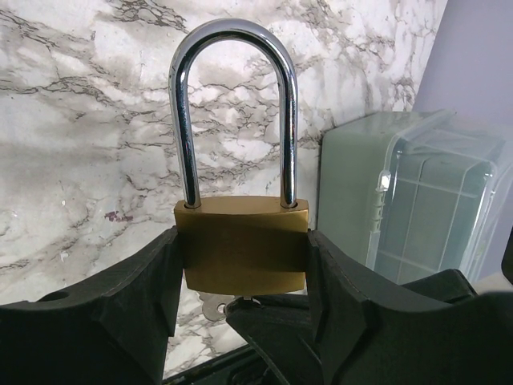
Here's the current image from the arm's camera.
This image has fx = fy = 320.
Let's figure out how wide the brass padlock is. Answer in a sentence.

My estimate is 45mm.

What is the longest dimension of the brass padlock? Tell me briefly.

Around 113mm long.

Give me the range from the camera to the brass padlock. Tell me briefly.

135mm.

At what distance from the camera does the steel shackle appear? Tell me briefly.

102mm or so.

